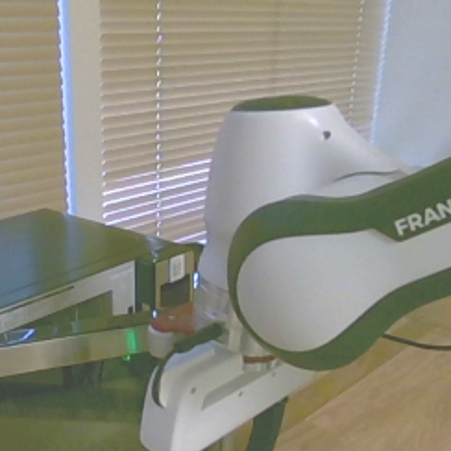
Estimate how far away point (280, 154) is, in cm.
47.5
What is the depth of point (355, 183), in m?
0.436
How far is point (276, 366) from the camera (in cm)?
60.0
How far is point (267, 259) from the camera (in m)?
0.398
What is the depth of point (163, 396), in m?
0.526
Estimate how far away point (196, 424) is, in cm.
54.5
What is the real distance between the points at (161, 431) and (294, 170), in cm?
20.3
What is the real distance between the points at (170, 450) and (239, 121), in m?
0.234
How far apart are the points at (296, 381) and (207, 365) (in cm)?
13.9
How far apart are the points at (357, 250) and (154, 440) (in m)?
0.231
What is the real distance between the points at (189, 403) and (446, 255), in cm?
22.4
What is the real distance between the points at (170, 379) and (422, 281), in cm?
20.7
